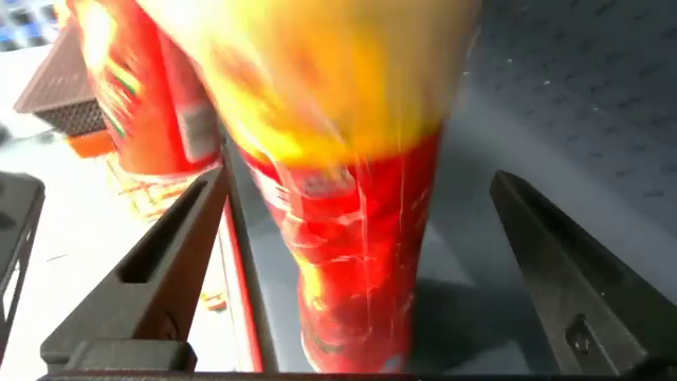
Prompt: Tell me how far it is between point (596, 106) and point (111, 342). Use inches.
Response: I get 12.5 in.

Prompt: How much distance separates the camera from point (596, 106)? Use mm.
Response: 257 mm.

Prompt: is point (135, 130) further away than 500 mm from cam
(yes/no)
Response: no

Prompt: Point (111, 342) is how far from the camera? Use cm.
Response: Approximately 6.2 cm.

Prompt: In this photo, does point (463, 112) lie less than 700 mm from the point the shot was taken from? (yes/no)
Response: yes

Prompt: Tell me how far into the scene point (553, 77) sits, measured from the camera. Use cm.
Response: Roughly 28.4 cm from the viewpoint.

